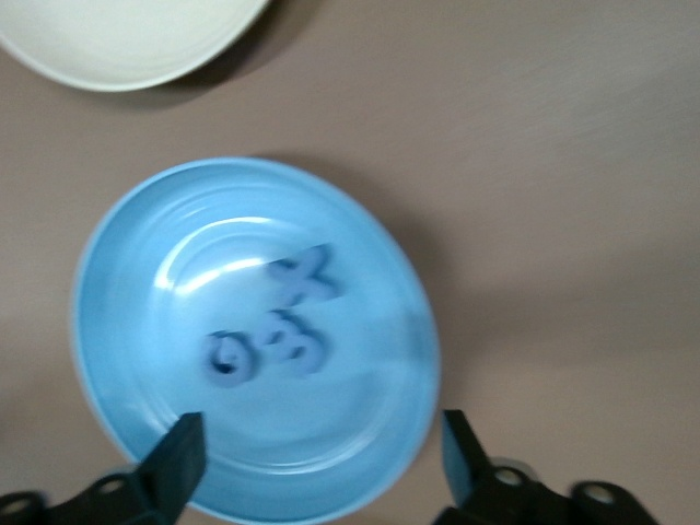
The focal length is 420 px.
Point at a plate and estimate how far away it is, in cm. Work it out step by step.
Position in the image: (131, 439)
Opposite edges: (72, 341), (438, 341)
Size in the image = 438 − 72 = 366 px
Physical size ≈ 19.3 cm
Depth = focal length × physical size ÷ size in the image = 420 × 19.3 ÷ 366 = 22.1 cm
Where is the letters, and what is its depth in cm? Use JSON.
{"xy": [288, 328], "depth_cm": 21.7}
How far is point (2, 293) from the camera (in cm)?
27.4
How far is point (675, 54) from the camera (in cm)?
16.7
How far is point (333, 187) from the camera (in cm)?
20.9
